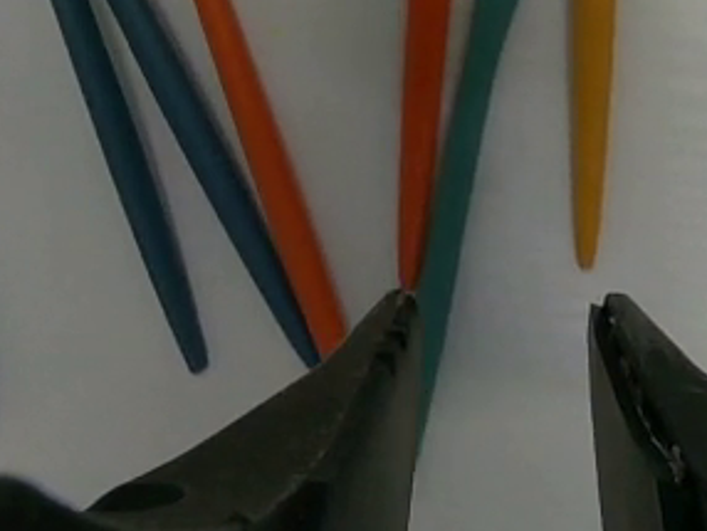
- Compute the depth of the surface at column 139, row 359 in camera coordinates. Give it in centimeters. Round it. Just the number.
= 25
- What's the z-distance of the surface at column 63, row 379 from the camera, in centimeters? Round it. Just the number.
= 25
- How far is the surface at column 33, row 359 located from the surface at column 139, row 359, in centimeters? Round it. Just the number.
= 3
- Pick the farther one: the surface at column 550, row 297 or the surface at column 33, row 359.
= surface at column 33, row 359
- Tell me how far it is between the surface at column 63, row 379 and the surface at column 550, row 297. Give it in centimeters. Round it. Just the number.
= 12
